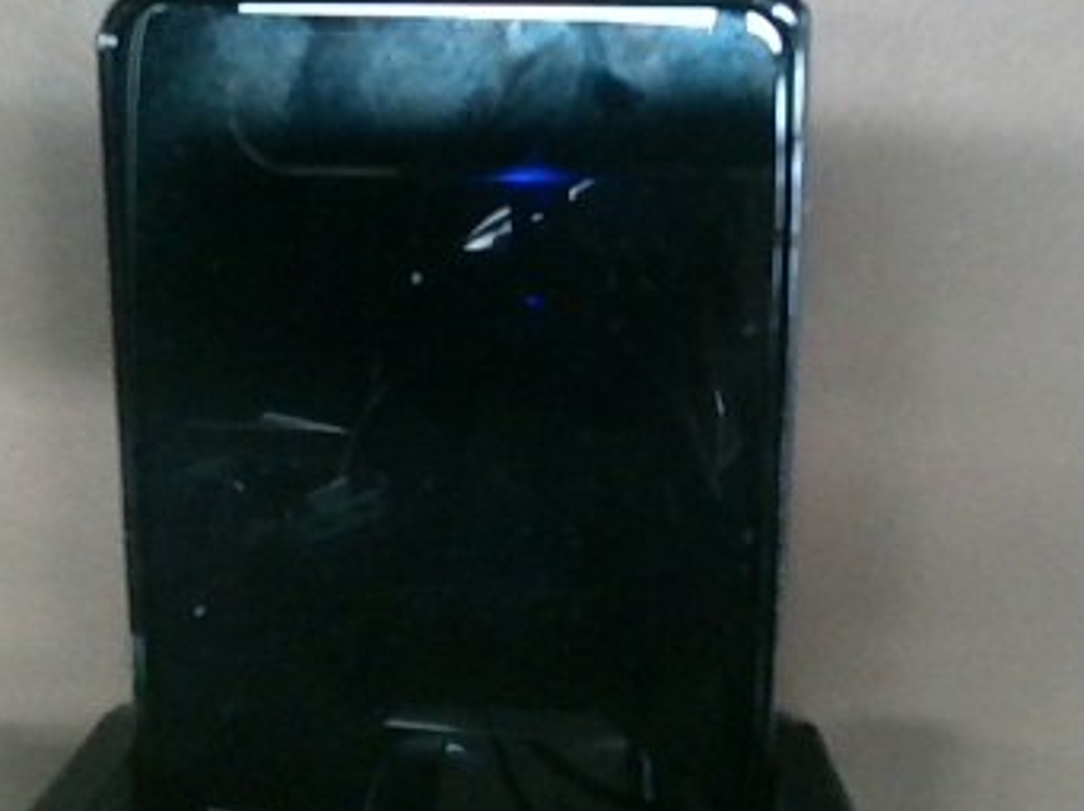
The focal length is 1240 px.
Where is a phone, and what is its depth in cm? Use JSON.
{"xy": [456, 243], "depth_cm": 11.9}
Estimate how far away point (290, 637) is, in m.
0.128
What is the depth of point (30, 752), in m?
0.148
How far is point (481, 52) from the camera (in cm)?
11.6
